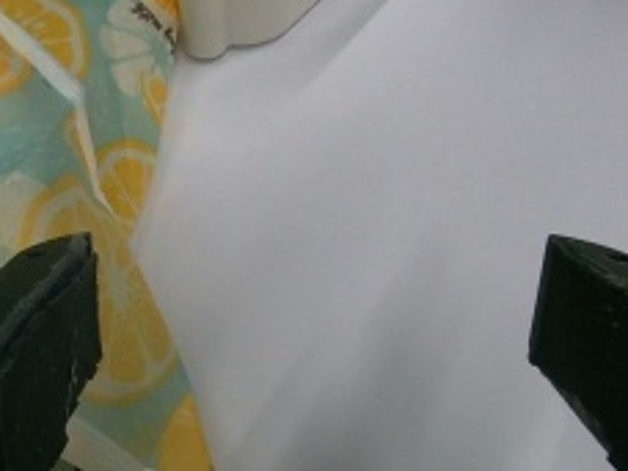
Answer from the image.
### distance camera the spot at column 461, row 348
Give it in m.
0.159 m.

### What's the camera depth reading for the spot at column 348, row 403? Give it in m.
0.149 m.

### From where this photo was taken, how far away is the spot at column 9, row 348? Give it in m.
0.064 m.

### How far away from the viewer does the spot at column 59, row 12 sit? Give it in m.
0.169 m.

### Please report the distance between the lens and the spot at column 95, row 370. Give it in m.
0.090 m.

### How much distance separates the camera from the spot at column 519, row 26? Give it in m.
0.232 m.

### please estimate depth for the spot at column 67, row 56
Give it in m.
0.162 m.

### Estimate the real-world distance between the spot at column 95, row 370 and the spot at column 59, row 12. Give it in m.
0.124 m.

